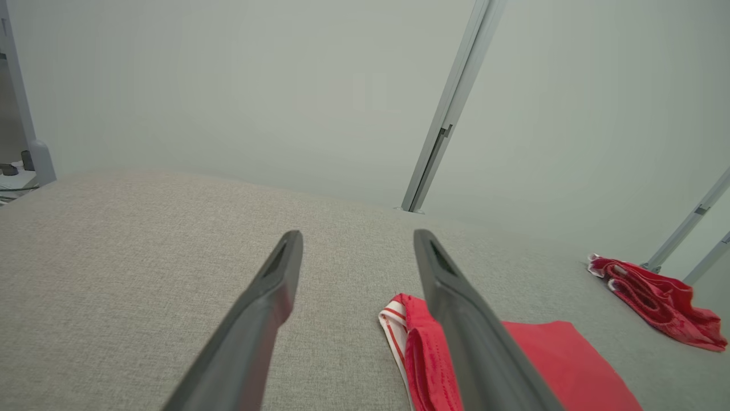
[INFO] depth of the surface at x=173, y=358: 19.5 cm
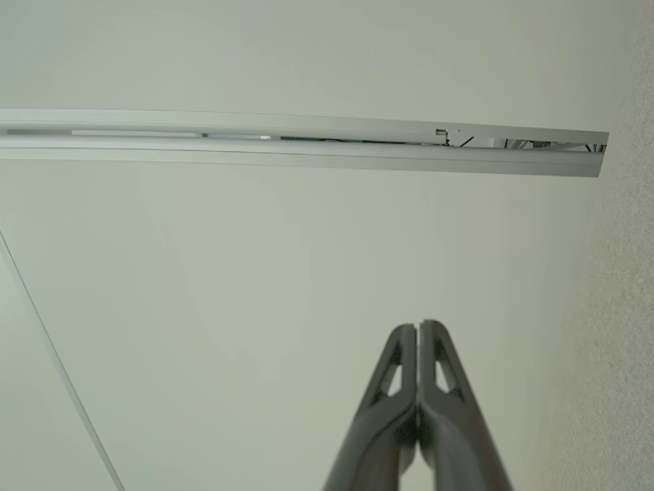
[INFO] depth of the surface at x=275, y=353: 89.8 cm
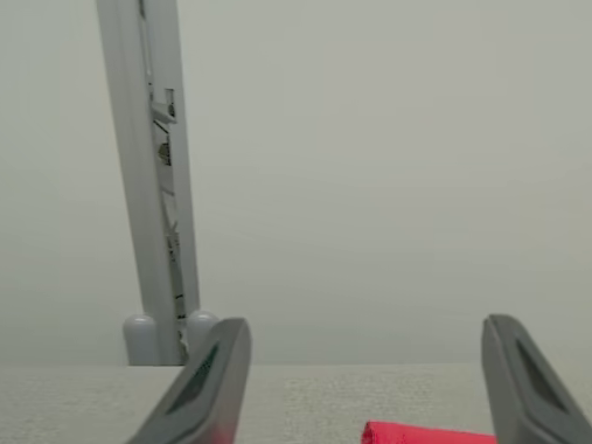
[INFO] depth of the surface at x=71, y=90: 60.5 cm
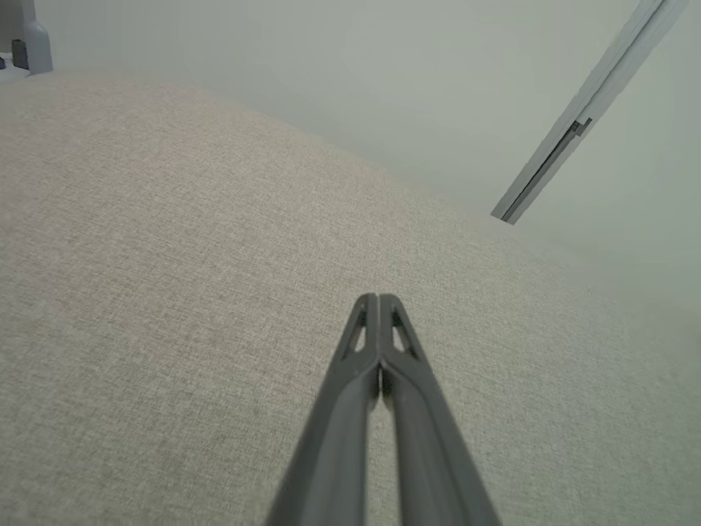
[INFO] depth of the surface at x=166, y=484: 14.1 cm
